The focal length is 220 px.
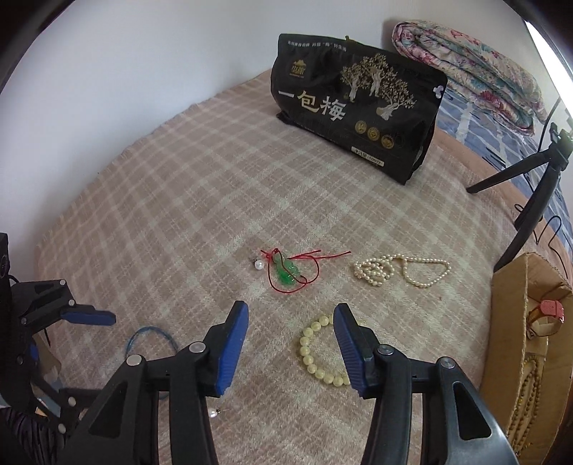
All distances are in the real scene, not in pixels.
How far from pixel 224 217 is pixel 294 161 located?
4.44 inches

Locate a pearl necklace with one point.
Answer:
[398,270]

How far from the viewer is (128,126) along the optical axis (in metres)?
0.293

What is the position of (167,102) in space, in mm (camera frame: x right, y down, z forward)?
(-247, -298, 323)

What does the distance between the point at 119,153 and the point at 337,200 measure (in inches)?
16.81

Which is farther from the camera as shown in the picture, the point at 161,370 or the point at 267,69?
the point at 267,69

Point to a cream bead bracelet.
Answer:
(315, 352)

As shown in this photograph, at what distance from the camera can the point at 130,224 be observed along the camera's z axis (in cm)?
22.8

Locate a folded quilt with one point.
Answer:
(466, 61)

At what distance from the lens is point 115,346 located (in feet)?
0.523

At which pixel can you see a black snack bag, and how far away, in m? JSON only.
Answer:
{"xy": [358, 118], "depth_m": 0.225}

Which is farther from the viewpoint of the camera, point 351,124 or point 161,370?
point 351,124

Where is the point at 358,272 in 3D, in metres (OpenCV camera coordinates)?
(0.061, 0.021, 0.185)

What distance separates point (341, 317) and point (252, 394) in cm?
10.3

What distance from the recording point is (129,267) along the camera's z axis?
200 mm

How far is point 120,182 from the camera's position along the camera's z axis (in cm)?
27.1

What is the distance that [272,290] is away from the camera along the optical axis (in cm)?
18.4

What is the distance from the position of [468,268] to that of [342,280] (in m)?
0.153

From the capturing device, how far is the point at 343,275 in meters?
0.188

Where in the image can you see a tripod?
[530, 200]

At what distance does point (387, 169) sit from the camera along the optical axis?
240 mm

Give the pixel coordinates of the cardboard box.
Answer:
(516, 322)

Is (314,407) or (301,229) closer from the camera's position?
(314,407)
